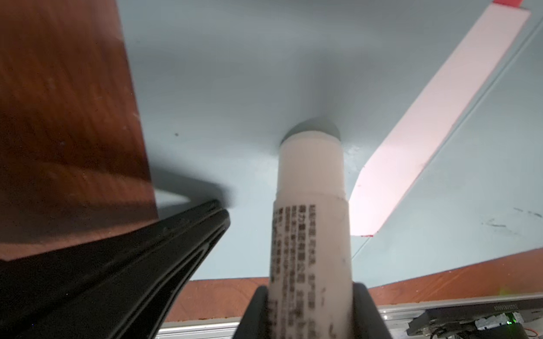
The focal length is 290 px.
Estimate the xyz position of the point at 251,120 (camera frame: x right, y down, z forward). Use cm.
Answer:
(-0.6, -1.6, 10.1)

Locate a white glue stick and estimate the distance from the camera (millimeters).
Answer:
(311, 218), 90 millimeters

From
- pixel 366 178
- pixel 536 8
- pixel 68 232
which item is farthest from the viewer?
pixel 68 232

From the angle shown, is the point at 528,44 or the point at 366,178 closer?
the point at 528,44

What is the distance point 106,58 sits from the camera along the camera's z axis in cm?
8.2

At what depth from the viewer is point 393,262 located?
0.676 ft

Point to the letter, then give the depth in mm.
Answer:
[442,115], 100 mm

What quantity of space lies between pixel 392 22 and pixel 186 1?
5.4 cm

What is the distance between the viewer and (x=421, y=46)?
0.079m

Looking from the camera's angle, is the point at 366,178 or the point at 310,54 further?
the point at 366,178

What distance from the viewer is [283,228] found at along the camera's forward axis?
9.3 cm

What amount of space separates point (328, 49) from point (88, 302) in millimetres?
96

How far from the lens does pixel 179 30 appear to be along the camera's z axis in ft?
0.250

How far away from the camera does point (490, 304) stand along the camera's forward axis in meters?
0.320

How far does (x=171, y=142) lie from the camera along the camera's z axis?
10.8 cm

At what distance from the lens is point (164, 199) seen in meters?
0.134

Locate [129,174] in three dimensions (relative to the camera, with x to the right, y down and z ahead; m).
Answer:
(-0.053, 0.001, 0.121)

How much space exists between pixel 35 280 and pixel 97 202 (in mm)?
43

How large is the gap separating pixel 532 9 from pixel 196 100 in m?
0.103
